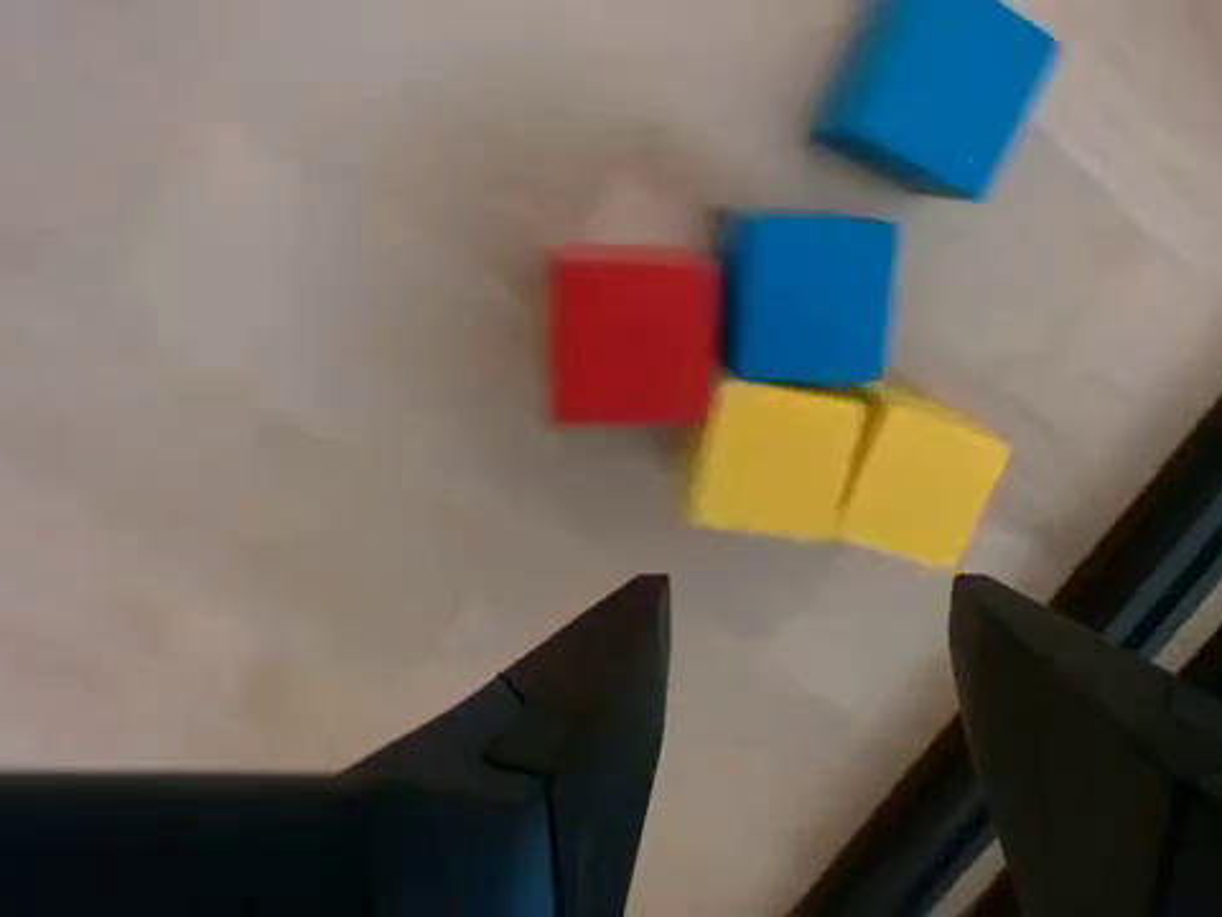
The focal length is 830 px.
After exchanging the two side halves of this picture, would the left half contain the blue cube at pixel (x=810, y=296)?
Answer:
yes
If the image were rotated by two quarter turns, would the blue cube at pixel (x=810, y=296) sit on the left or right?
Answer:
left
